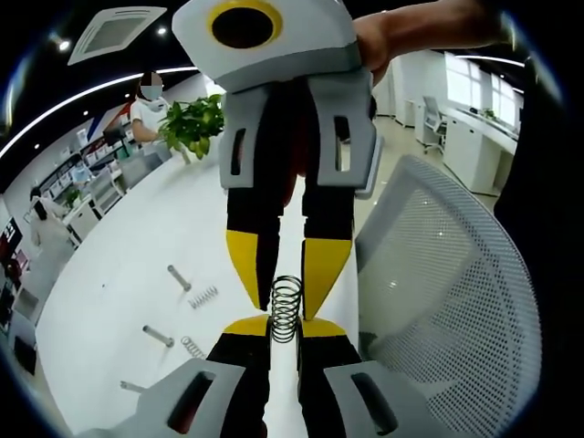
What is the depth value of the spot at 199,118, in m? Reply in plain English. Along the camera's viewing axis, the spot at 199,118 is 0.589 m out.
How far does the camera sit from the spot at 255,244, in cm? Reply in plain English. The estimated depth of the spot at 255,244 from the camera is 9.3 cm.
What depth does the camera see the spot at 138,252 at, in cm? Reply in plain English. In this image, the depth of the spot at 138,252 is roughly 39.9 cm.
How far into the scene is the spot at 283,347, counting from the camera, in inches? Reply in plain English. In camera coordinates, the spot at 283,347 has a depth of 8.0 in.
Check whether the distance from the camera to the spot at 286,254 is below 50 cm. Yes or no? yes
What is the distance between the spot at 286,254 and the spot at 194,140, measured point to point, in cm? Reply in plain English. A straight line from the spot at 286,254 to the spot at 194,140 would be 61.5 cm long.
